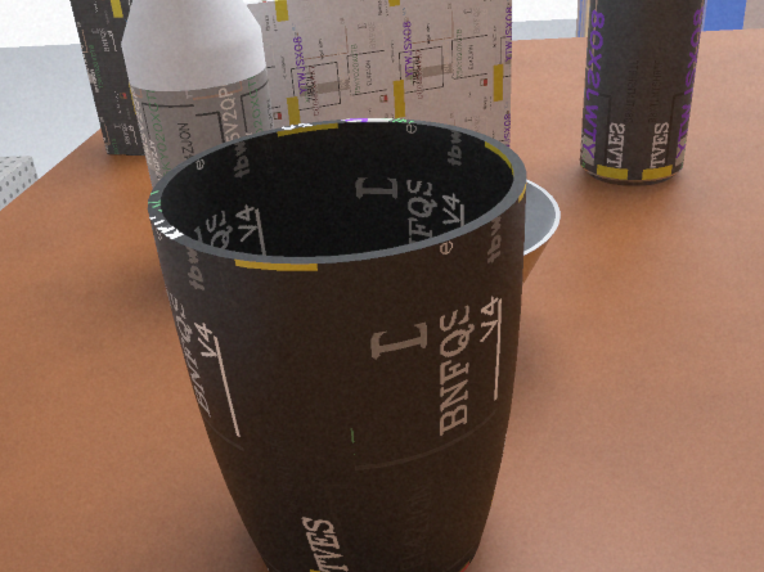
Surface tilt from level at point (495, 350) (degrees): 88
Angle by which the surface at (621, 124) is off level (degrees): 90
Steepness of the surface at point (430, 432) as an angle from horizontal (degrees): 87
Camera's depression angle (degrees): 29
